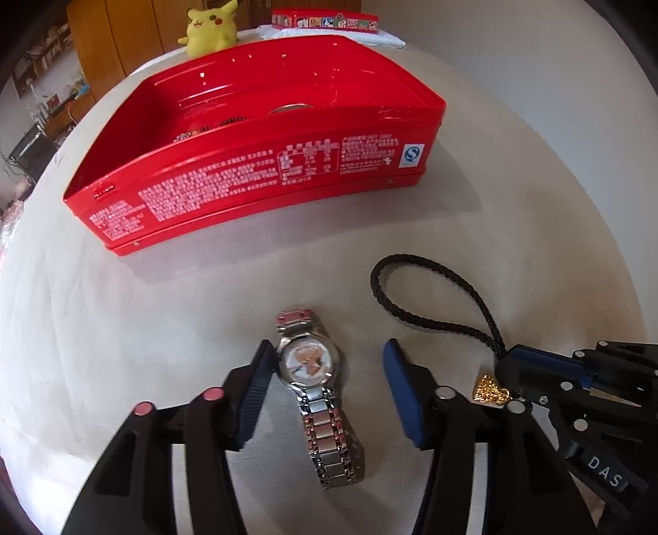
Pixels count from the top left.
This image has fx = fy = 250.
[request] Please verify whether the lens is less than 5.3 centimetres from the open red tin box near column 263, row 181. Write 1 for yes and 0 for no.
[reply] 0
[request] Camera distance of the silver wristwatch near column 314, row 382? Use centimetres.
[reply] I'd estimate 10 centimetres.
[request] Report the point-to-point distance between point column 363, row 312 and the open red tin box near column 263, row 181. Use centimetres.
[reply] I get 9 centimetres.
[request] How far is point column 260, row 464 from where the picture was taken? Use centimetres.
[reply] It's about 9 centimetres away.
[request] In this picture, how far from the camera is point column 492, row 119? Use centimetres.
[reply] It's 25 centimetres away.
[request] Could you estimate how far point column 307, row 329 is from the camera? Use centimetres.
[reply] Roughly 12 centimetres from the viewpoint.
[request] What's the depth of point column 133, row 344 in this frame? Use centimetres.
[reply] 11 centimetres from the camera.
